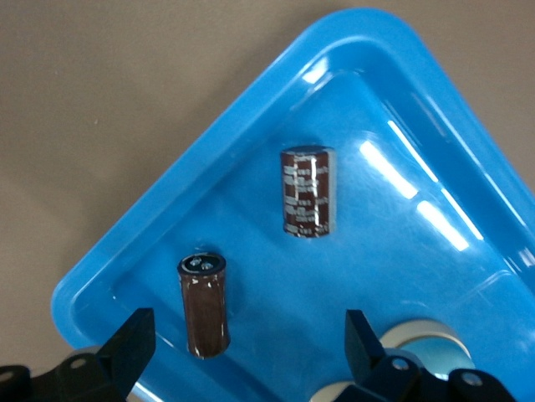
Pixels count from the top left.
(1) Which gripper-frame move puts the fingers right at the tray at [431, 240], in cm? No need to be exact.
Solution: right by 11 centimetres, up by 4 centimetres and forward by 4 centimetres
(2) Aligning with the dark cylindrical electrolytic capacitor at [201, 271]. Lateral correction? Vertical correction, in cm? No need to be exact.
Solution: left by 3 centimetres and up by 2 centimetres
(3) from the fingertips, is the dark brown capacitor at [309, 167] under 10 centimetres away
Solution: yep
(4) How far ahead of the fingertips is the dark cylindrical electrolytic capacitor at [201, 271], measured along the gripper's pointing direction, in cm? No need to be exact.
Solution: 3 centimetres
